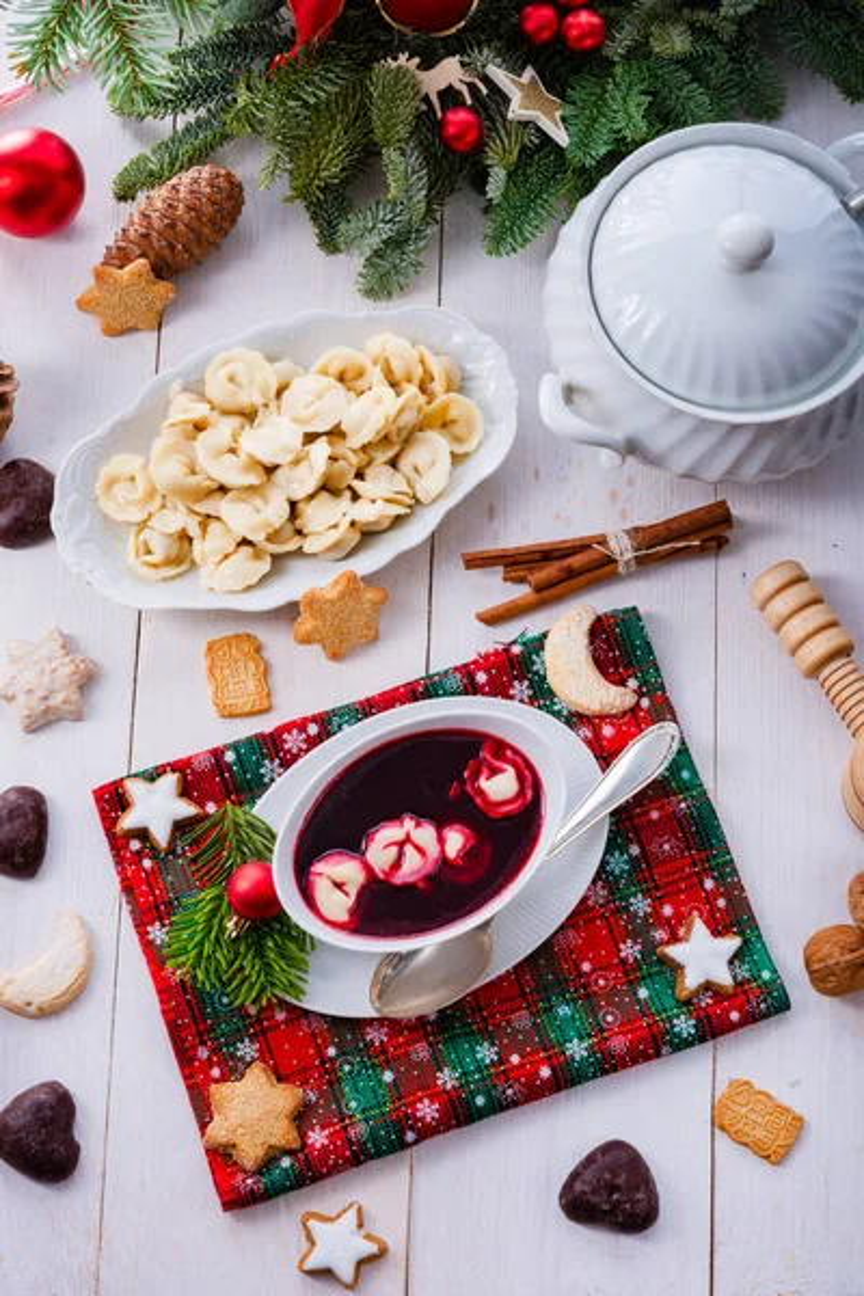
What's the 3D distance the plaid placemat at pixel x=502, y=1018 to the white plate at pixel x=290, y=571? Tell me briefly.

Roughly 24 cm in a straight line.

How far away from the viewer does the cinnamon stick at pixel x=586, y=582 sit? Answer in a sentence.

It's roughly 125 cm from the lens.

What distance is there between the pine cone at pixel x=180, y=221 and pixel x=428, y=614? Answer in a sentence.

I'd say 24 cm.

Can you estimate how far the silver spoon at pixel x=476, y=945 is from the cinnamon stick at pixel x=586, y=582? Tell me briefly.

Just about 19 cm.

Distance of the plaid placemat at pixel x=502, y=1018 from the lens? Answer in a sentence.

It's 122 cm away.

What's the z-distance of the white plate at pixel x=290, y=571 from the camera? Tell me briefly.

About 125 cm.

